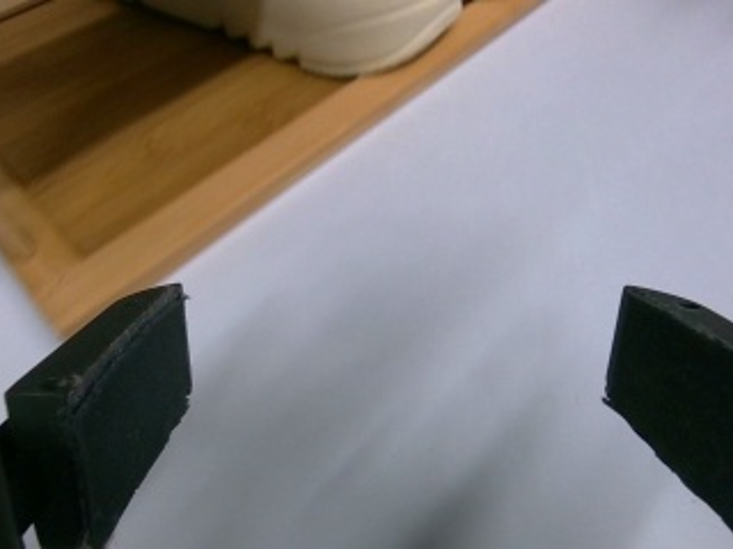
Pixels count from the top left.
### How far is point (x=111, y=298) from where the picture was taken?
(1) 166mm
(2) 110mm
1

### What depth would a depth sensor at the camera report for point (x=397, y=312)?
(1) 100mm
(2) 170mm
2

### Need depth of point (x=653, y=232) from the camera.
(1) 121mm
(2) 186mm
2

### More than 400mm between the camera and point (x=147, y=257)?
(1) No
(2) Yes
1

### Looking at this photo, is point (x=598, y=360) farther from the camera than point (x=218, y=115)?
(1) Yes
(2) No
2

